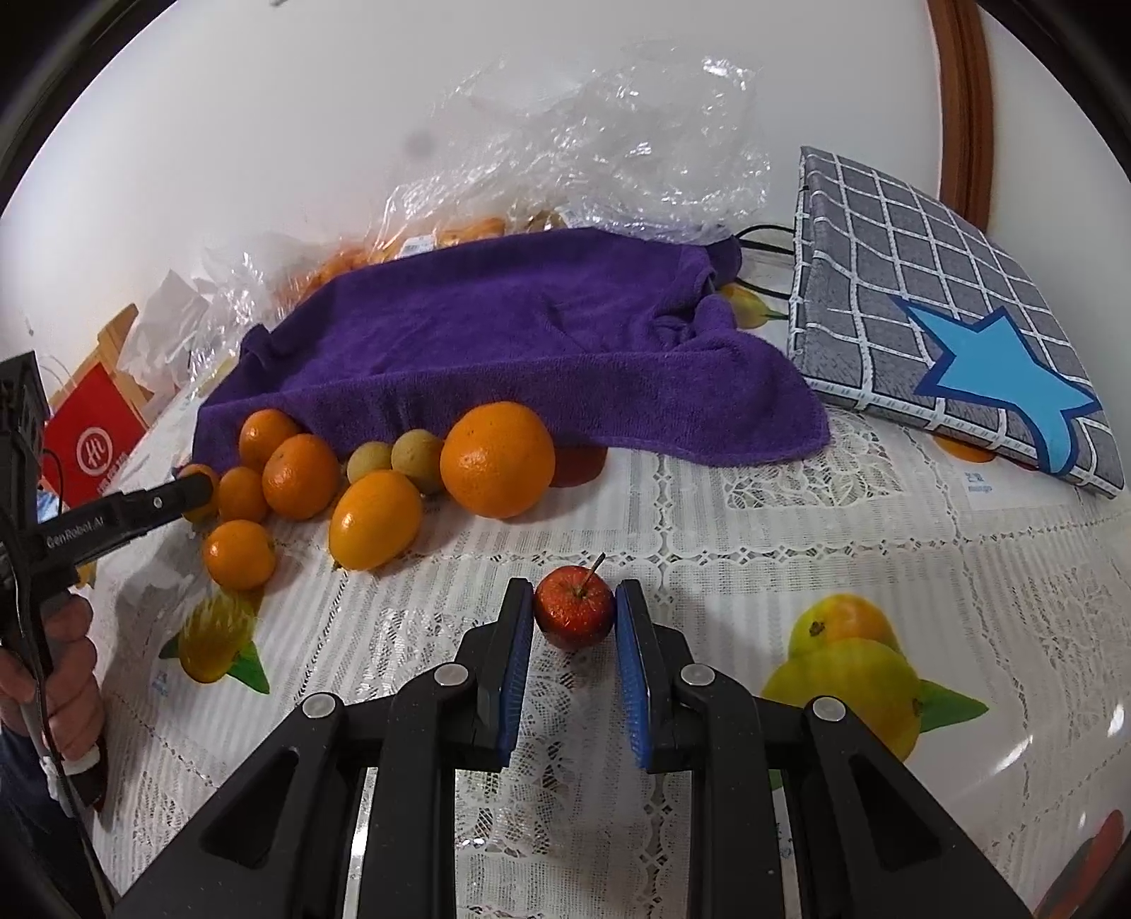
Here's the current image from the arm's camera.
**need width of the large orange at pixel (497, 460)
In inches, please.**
Somewhere near 1.7 inches.

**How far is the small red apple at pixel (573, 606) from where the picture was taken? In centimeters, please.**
Close to 11.0 centimeters.

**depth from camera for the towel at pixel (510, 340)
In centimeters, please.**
Its depth is about 24.8 centimeters.

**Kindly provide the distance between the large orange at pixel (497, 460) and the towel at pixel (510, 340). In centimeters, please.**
The distance is about 13.0 centimeters.

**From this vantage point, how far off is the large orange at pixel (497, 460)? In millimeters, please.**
Roughly 145 millimeters.

